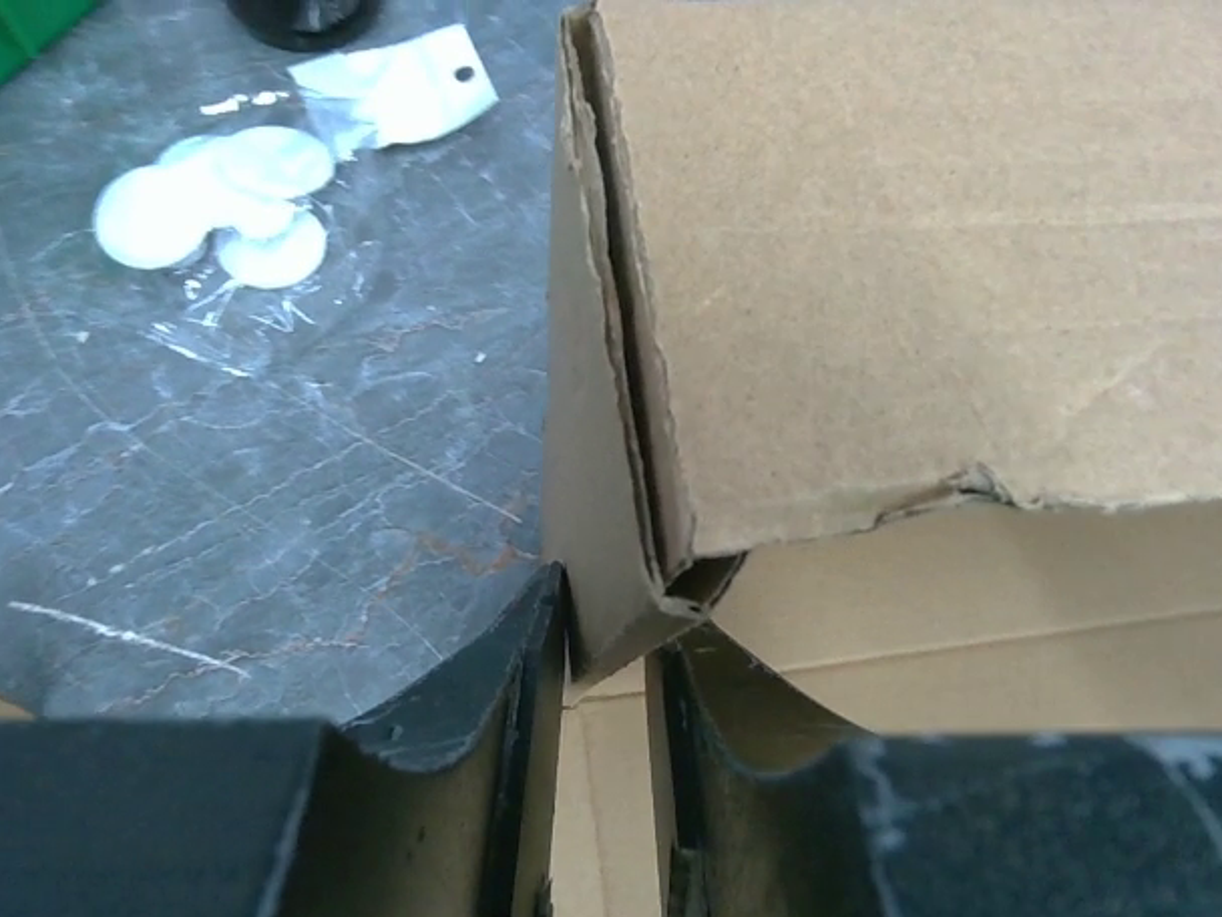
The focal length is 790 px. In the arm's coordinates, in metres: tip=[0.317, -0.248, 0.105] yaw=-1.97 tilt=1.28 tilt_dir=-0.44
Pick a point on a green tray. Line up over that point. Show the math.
Green tray: at (7, 51)
Going straight down, the gripper lands at: (602, 587)
Offset right in the image ≈ -0.197 m
Offset up in the image ≈ 0.202 m
Image right, in the arm's axes = (cos(yaw), sin(yaw)) = (cos(-1.97), sin(-1.97)) = (-0.389, -0.921)
Image up, in the arm's axes = (-sin(yaw), cos(yaw)) = (0.921, -0.389)
Move = offset right · image right + offset up · image up = -0.197 · (-0.389, -0.921) + 0.202 · (0.921, -0.389) = (0.263, 0.103) m
Goal = tip + move = (0.317, -0.248) + (0.263, 0.103) = (0.580, -0.145) m
Distance to move = √(0.263² + 0.103²) = 0.282 m
Lined up to begin with (within 0.02 m)? 0.282 ≥ 0.02, so no
